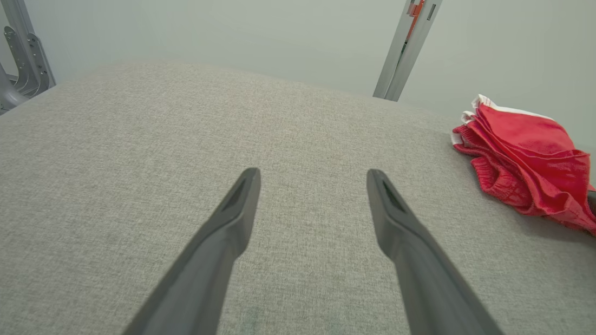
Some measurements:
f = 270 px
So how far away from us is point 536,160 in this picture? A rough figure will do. Approximately 25 centimetres.
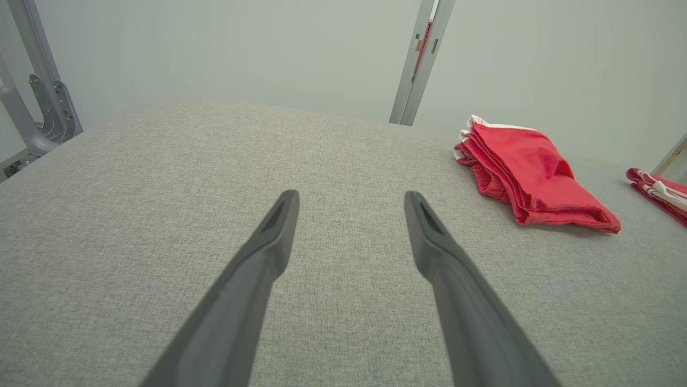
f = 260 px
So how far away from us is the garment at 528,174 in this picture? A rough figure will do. Approximately 30 centimetres.
